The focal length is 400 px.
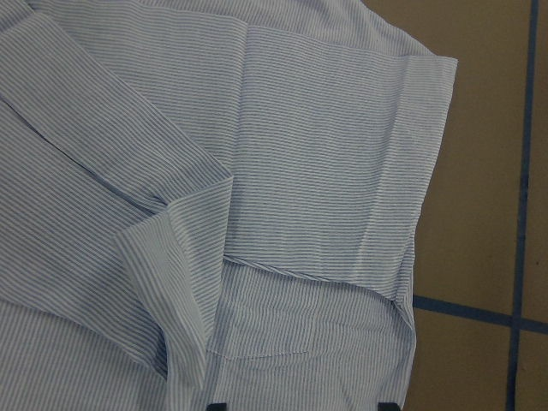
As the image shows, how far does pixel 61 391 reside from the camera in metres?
0.236

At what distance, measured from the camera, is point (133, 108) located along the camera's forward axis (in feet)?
0.889

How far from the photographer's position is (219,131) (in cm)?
29.2

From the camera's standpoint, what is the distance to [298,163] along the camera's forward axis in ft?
1.013

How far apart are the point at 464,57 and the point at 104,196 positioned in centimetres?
34.4

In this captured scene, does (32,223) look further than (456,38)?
No

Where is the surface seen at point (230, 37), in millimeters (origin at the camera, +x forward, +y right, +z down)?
(307, -34, -132)

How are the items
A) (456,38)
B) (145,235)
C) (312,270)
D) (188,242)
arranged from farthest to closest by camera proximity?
1. (456,38)
2. (312,270)
3. (188,242)
4. (145,235)

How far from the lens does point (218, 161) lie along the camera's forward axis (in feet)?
0.934

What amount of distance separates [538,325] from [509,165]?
147 millimetres

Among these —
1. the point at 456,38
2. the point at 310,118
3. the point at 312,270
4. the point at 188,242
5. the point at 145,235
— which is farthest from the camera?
the point at 456,38

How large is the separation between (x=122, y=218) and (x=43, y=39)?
0.426 feet

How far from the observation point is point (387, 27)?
0.357 m

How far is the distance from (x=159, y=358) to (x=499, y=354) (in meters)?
0.280

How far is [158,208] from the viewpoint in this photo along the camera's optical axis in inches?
10.33

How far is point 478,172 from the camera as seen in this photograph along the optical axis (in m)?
0.362

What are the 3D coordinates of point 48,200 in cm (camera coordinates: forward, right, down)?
(24.3, -13.8, -0.4)

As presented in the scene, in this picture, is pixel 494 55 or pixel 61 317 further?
pixel 494 55

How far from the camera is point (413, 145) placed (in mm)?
343

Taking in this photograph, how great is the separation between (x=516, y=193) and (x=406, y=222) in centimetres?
13.1

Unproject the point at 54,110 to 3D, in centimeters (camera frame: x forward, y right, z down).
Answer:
(25.5, -14.1, -6.2)

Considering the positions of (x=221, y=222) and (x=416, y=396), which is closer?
(x=221, y=222)

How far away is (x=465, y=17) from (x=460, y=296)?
26.9cm
